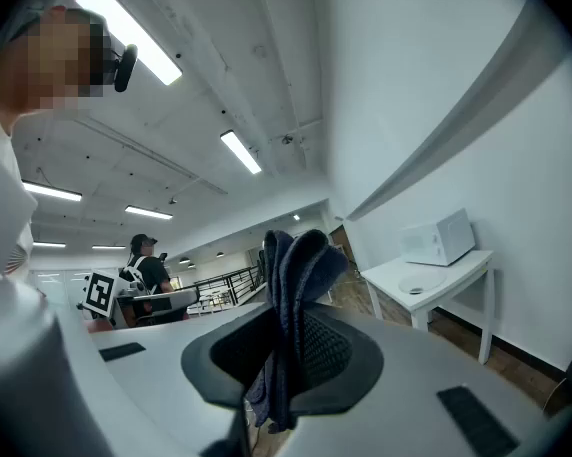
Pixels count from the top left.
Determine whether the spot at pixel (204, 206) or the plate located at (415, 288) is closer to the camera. The closer one is the plate located at (415, 288).
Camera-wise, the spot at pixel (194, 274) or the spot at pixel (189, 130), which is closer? The spot at pixel (189, 130), it seems.
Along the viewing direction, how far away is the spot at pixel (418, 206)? The depth is 113 centimeters.
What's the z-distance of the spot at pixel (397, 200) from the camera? Maybe 145 centimeters.
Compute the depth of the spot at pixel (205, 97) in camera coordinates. Roughly 157 centimeters from the viewpoint.
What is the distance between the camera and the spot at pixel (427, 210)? It's 102 centimeters away.
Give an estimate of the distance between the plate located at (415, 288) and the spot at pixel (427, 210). 87 centimeters or so.
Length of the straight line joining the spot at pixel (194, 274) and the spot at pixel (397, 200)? The distance is about 752 centimeters.
